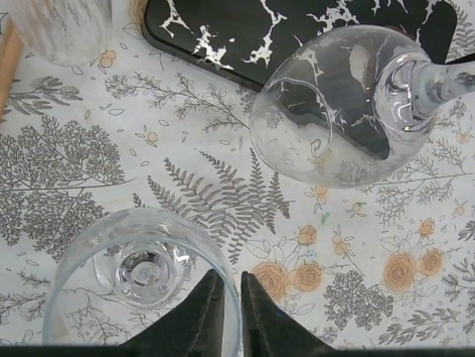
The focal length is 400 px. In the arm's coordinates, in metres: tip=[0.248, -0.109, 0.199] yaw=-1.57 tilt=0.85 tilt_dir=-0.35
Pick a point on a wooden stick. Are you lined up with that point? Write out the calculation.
Wooden stick: at (12, 46)
Where the gripper would land, going straight down: (154, 234)
Gap right in the image ~ -0.093 m
Gap up in the image ~ 0.129 m
Image right, in the arm's axes = (cos(yaw), sin(yaw)) = (cos(-1.57), sin(-1.57)) = (0.001, -1.000)
Image up, in the arm's axes = (-sin(yaw), cos(yaw)) = (1.000, 0.001)
Move = gap right * image right + gap up * image up = -0.093 * (0.001, -1.000) + 0.129 * (1.000, 0.001) = (0.129, 0.093) m
Goal = tip + move = (0.248, -0.109) + (0.129, 0.093) = (0.377, -0.016) m
Length of the move = sqrt(0.129**2 + 0.093**2) = 0.159 m
Lined up (within 0.02 m)? 0.159 >= 0.02, so no
